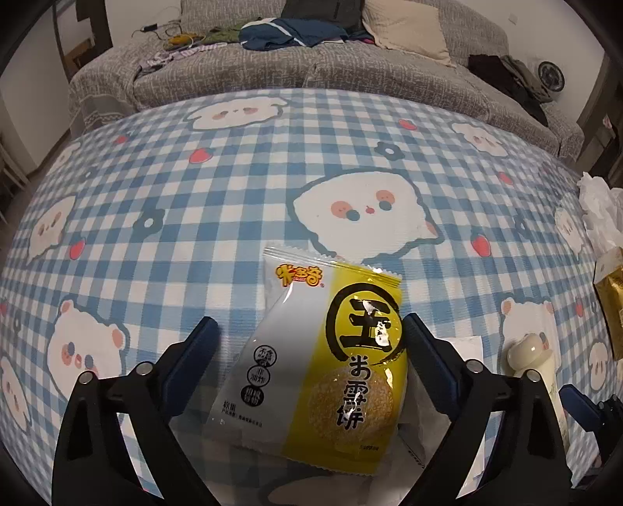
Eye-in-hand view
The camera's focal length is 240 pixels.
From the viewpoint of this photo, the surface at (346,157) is 0.190 metres away.
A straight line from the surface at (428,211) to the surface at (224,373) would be 0.177 metres long.
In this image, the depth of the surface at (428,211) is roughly 0.167 metres.
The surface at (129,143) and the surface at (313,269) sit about 0.276 metres from each other.
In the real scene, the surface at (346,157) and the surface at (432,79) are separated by 0.706 metres, point to point.
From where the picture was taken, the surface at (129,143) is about 0.204 metres away.
